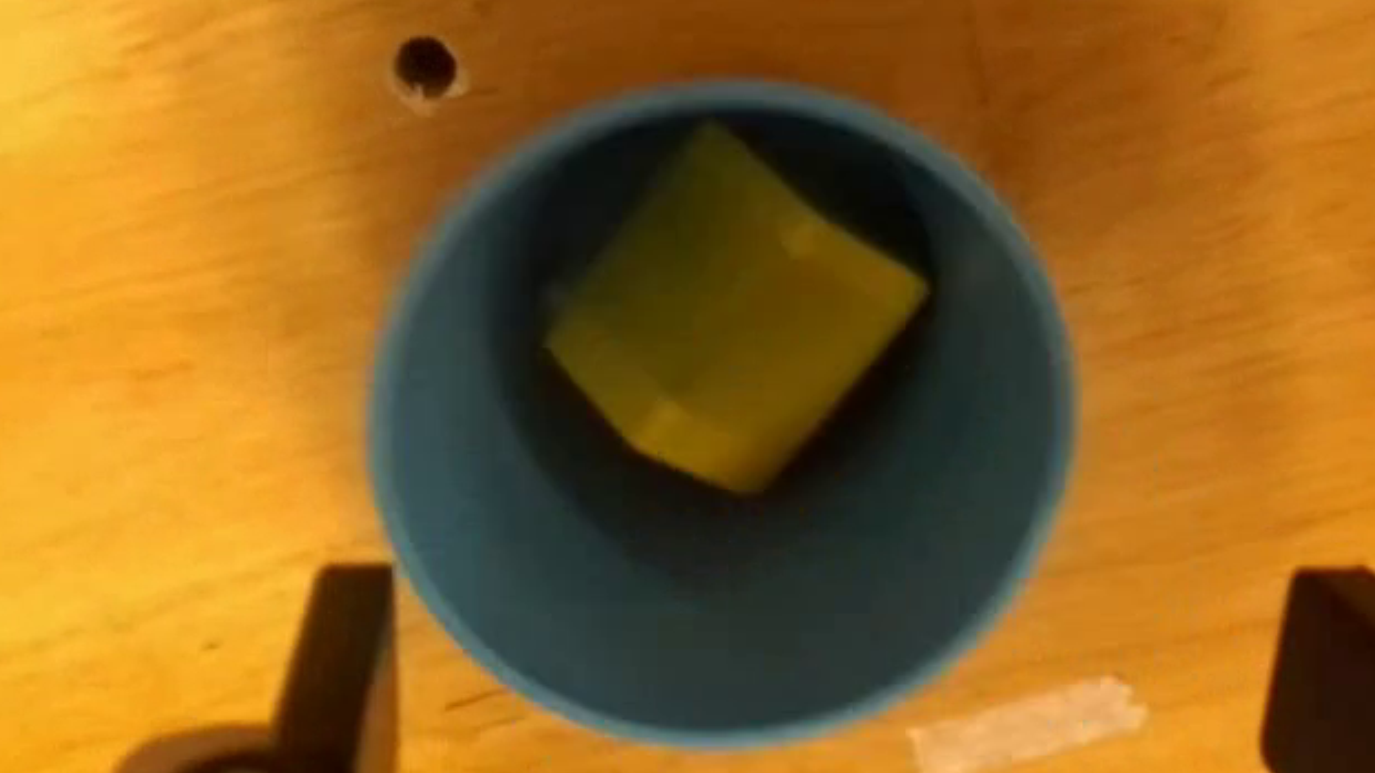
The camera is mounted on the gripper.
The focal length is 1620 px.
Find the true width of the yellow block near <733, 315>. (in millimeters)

~39 millimeters

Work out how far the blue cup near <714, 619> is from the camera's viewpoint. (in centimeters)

~22.8 centimeters

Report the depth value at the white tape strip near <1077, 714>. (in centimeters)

~28.4 centimeters

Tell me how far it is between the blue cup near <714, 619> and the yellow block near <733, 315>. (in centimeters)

~4.2 centimeters

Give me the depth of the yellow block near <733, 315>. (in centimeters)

~22.4 centimeters

